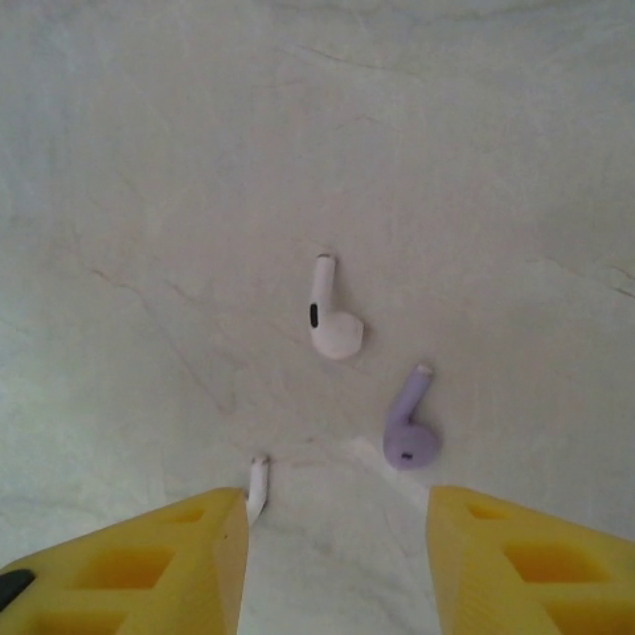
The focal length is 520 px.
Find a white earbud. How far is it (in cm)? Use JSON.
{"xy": [334, 324], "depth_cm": 16.1}
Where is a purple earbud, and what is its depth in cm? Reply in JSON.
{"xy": [409, 431], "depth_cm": 16.0}
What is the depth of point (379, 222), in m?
0.162
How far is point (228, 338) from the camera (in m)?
0.193
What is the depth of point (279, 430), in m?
0.189
